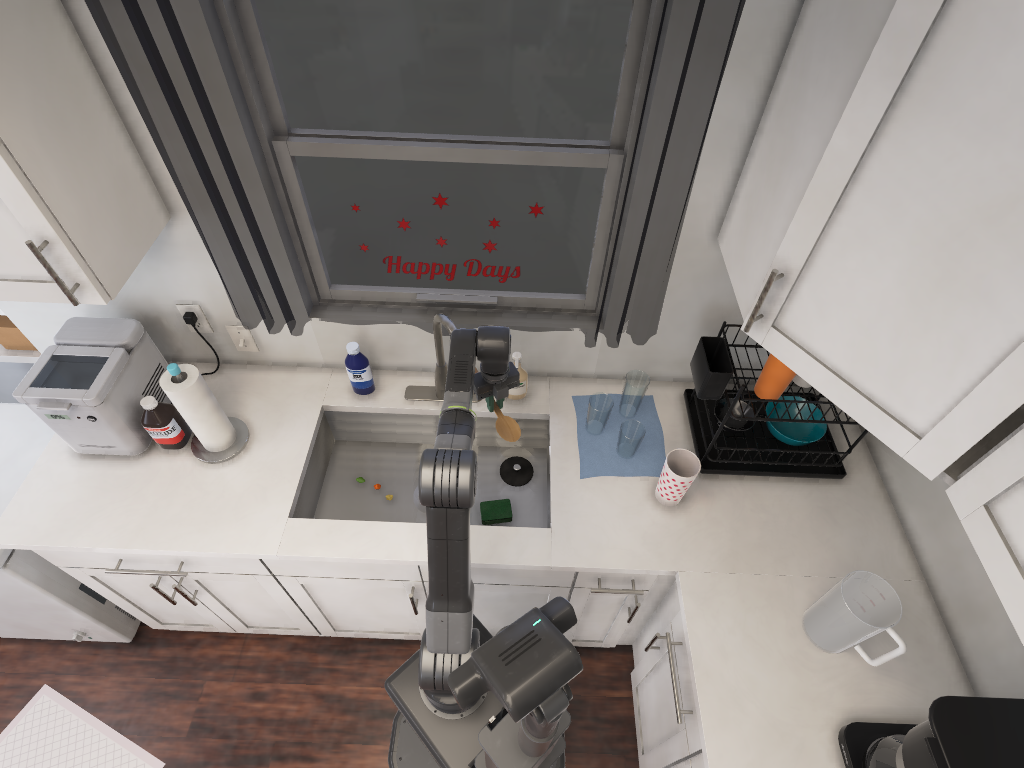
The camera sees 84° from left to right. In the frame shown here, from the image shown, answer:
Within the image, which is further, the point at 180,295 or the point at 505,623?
the point at 505,623

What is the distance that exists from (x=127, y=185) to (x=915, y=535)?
6.952 ft

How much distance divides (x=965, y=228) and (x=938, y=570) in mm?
1024

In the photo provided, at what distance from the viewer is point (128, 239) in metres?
1.278

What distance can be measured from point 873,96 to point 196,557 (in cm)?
179.2

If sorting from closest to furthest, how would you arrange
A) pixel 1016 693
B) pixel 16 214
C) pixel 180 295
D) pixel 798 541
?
pixel 16 214
pixel 1016 693
pixel 798 541
pixel 180 295

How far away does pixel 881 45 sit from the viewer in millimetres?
786

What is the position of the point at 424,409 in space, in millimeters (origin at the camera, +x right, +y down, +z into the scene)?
(-273, 79, 1773)

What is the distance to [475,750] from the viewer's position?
122.5cm

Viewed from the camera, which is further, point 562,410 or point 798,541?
point 562,410

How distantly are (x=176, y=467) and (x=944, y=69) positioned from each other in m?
1.871

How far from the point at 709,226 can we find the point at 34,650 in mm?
2782

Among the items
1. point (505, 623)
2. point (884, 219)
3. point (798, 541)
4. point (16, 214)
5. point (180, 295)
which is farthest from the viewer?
point (505, 623)

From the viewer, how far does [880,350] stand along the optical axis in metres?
0.983

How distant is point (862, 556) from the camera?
1.503 meters

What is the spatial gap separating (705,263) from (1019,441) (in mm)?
803

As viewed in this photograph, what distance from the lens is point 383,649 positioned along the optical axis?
218.0cm

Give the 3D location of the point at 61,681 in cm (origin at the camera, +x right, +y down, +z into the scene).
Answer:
(-164.9, 108.9, 208.3)

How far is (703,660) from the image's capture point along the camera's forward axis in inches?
52.42

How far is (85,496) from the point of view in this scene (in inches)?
61.26

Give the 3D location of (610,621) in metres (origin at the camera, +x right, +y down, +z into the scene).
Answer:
(0.327, 0.788, 1.887)

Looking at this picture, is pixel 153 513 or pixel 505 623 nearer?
pixel 153 513

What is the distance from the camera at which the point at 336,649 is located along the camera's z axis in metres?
2.176
